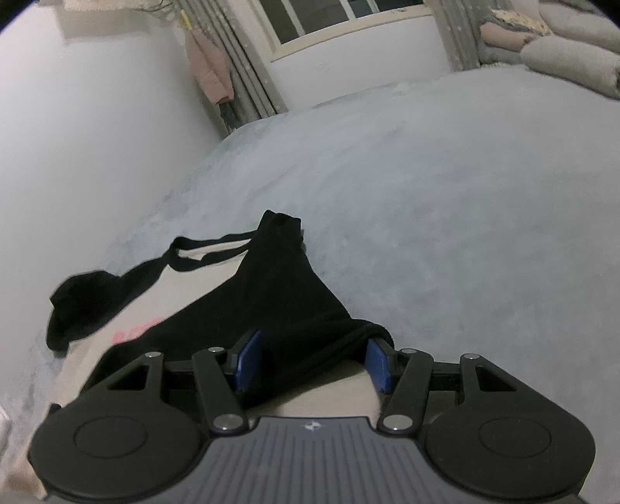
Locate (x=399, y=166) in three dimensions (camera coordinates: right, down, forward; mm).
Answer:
(111, -129, 336)

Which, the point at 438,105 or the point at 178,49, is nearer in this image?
the point at 438,105

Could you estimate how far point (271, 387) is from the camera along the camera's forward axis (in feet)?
0.432

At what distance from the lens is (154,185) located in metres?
1.561

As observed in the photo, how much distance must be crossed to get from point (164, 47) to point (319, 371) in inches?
105.38

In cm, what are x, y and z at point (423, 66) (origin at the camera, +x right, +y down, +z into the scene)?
(90.1, -161.5, 175.8)

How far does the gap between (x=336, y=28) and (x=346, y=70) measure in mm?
396

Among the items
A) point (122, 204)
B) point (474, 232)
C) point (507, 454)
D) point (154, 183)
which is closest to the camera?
point (507, 454)

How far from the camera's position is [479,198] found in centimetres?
22.3

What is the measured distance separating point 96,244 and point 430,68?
8.474 ft

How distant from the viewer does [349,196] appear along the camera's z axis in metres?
0.321

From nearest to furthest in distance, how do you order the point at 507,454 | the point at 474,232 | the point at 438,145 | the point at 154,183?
the point at 507,454, the point at 474,232, the point at 438,145, the point at 154,183

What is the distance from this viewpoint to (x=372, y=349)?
121 mm

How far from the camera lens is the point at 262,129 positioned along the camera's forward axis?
1.090m

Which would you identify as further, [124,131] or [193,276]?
[124,131]

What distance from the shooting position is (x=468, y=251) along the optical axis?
0.183m

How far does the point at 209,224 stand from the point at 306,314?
30.9 cm

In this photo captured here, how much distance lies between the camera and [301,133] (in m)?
0.746

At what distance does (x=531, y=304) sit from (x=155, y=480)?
183 millimetres

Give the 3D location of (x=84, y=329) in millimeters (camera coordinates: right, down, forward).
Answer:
(-325, 87, 312)

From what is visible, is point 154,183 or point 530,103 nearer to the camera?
point 530,103

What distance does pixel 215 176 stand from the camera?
28.83 inches

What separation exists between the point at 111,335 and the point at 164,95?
211.0cm
